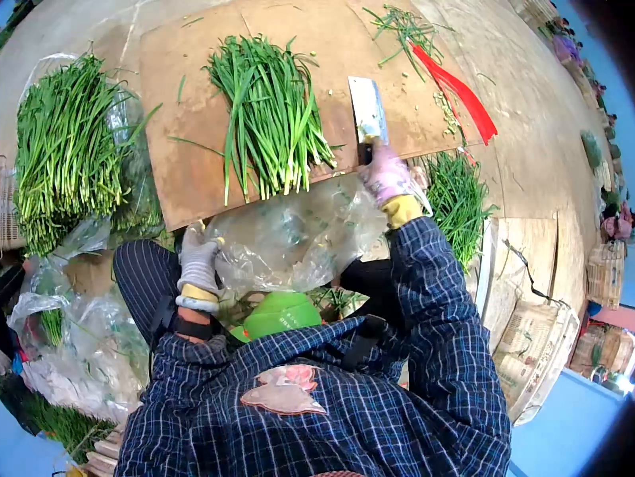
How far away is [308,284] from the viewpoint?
517mm

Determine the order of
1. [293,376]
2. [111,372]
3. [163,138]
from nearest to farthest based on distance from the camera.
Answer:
[293,376] < [163,138] < [111,372]

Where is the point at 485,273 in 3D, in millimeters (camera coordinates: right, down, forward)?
(869, 174, 1022)

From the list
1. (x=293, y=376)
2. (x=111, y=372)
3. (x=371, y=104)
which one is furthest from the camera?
(x=111, y=372)

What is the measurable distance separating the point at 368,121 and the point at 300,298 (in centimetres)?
45.0

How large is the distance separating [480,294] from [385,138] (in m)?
1.001

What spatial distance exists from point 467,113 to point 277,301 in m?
0.744

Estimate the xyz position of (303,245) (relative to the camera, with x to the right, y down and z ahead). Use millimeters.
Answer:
(-39, 19, 683)

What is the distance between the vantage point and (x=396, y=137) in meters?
0.490

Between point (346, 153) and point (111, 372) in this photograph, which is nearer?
point (346, 153)

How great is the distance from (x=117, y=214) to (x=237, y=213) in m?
0.338

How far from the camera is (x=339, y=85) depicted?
1.521 ft

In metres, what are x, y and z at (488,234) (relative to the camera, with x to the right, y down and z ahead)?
(0.868, -0.023, 1.007)

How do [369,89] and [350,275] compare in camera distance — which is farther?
[350,275]

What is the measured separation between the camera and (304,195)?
0.702 m

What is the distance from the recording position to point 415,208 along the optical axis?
0.377 meters

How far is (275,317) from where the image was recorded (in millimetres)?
559

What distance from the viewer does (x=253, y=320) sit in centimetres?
56.5

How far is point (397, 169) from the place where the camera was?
0.390 metres

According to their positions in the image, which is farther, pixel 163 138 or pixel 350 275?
pixel 350 275

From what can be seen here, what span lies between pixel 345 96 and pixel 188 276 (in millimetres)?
472

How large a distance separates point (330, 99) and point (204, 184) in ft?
1.047

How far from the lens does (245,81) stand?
39.4 centimetres
